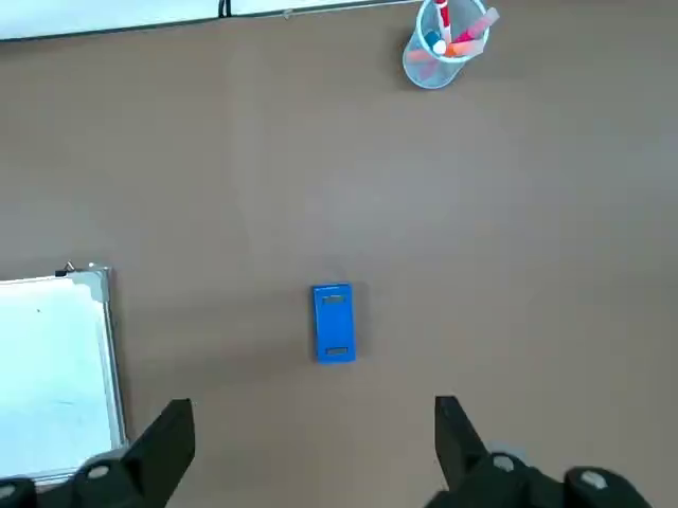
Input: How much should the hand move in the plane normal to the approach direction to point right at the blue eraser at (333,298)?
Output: You'd move 0.1 inches to the left and 2.0 inches down.
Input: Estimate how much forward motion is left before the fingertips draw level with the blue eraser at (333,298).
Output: Still 15.8 inches.
